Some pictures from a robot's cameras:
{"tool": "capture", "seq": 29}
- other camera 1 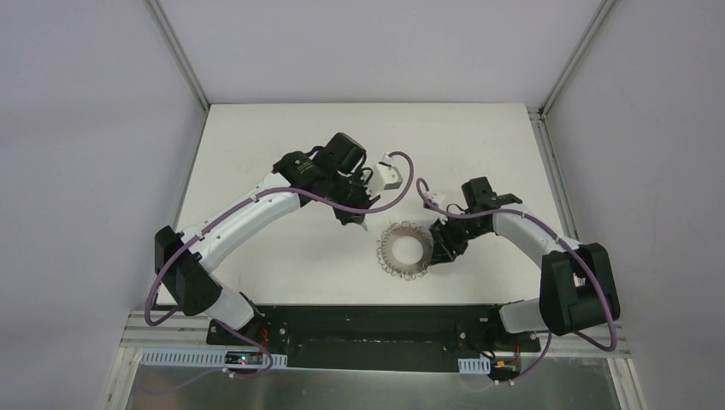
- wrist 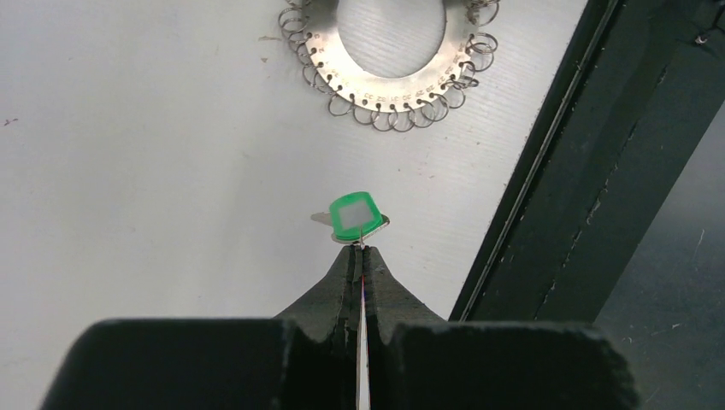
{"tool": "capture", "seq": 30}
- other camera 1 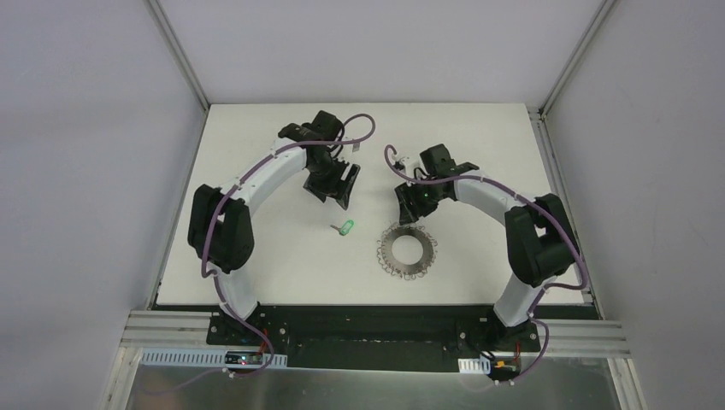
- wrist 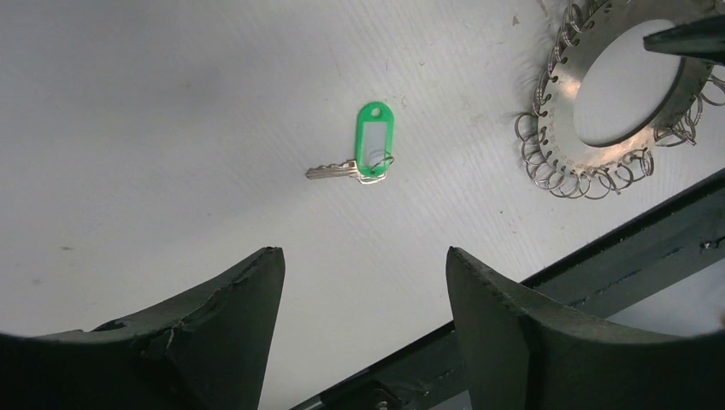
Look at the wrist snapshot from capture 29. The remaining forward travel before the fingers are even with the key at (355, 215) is 2.2 centimetres.
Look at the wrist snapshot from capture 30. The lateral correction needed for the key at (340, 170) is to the left.
